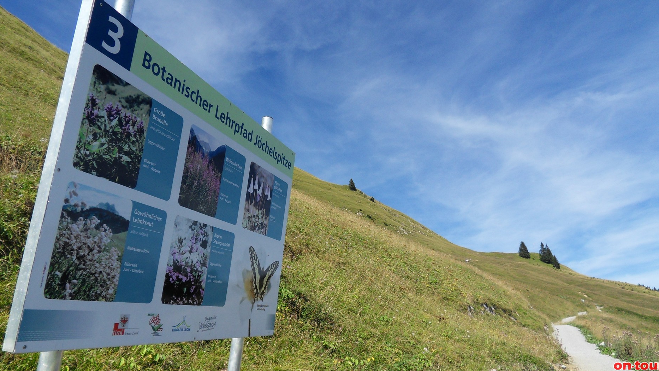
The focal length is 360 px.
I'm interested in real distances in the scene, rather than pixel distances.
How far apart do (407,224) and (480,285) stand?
46.3m

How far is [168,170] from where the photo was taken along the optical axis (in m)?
3.17

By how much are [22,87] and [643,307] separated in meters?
79.3

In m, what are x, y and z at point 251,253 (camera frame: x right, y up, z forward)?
(-0.96, -0.84, 4.42)

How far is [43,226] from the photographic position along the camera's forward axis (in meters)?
2.18

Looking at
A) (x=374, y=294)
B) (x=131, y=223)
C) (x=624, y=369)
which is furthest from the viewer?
(x=624, y=369)

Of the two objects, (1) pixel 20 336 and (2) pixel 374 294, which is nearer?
(1) pixel 20 336

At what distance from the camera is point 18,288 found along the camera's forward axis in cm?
213

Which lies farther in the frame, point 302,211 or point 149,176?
point 302,211

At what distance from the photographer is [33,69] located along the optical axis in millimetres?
21236

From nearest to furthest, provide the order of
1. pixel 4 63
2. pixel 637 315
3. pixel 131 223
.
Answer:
1. pixel 131 223
2. pixel 4 63
3. pixel 637 315

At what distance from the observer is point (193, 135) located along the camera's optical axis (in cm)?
351

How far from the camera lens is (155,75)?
312cm

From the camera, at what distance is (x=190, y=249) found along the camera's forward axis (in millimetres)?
3408

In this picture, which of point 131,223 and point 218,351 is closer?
point 131,223

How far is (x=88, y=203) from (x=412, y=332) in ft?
33.5

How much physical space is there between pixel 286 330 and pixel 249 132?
4815 millimetres

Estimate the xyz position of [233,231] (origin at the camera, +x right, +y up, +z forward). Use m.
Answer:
(-1.09, -0.53, 4.08)

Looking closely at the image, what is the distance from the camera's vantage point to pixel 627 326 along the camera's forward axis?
4138cm

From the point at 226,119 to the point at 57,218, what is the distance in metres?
2.14

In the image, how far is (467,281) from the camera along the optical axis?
2418cm

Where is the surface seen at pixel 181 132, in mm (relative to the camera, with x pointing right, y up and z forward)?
(-1393, 499, 3356)

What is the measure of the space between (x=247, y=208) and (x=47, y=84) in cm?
2137
